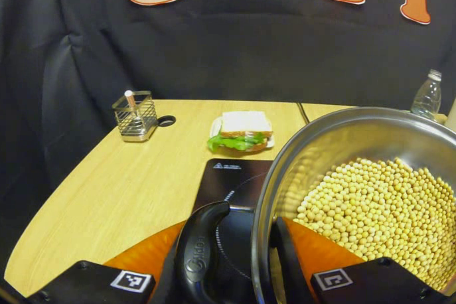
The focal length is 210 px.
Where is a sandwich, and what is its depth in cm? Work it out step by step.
Pixel: (245, 133)
Edge pixels: (219, 131), (272, 131)
Apparent size = 272 − 219 = 53 px
Real size ≈ 10.8 cm
Distance = focal length × real size ÷ apparent size = 210 × 10.8 ÷ 53 = 42.8 cm
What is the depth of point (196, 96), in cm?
74.2
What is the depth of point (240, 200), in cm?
26.0
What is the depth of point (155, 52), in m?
0.648
